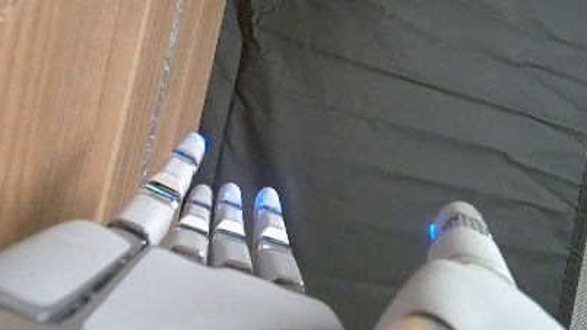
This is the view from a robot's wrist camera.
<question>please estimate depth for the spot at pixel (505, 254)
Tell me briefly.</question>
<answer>Relative to the camera, the spot at pixel (505, 254) sits at a depth of 26.8 in.</answer>
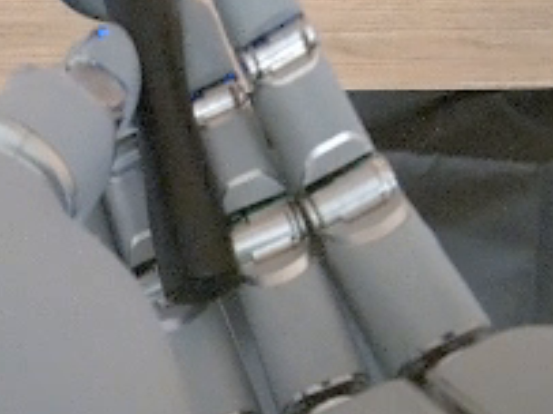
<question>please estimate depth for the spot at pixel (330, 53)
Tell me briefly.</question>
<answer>Relative to the camera, the spot at pixel (330, 53) sits at a depth of 21.1 in.</answer>
